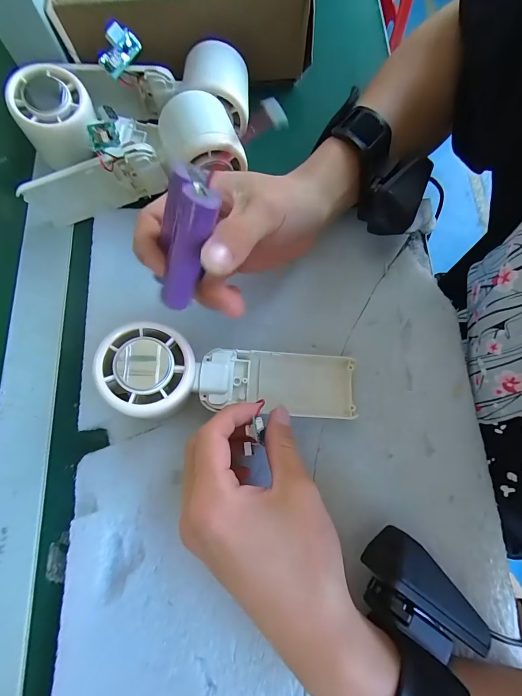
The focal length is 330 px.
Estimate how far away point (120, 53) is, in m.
0.247
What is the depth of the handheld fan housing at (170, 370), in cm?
21.5
